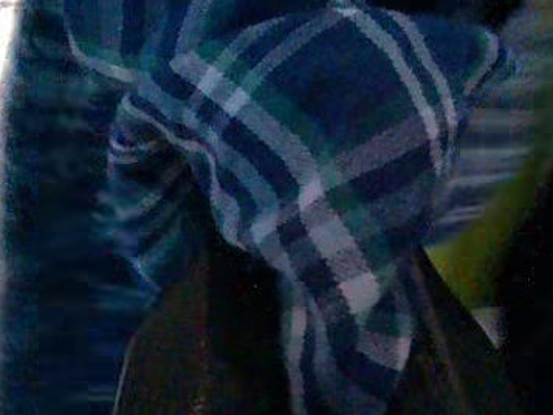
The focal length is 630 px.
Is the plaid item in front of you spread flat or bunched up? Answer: Bunched up
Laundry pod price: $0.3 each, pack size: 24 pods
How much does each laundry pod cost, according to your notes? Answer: $0.3
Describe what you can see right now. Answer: A blue, green and white plaid cloth is bunched up at the dark gripper fingers, with blurry blue and yellow-green areas in the dim background.
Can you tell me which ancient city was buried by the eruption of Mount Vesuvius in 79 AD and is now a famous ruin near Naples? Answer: Pompeii
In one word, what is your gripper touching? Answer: Cloth
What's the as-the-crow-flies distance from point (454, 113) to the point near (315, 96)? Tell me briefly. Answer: Between point (454, 113) and the point near (315, 96), the distance is 1.4cm.
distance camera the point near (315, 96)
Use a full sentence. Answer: The photo places the point near (315, 96) at a depth of 6.0cm.
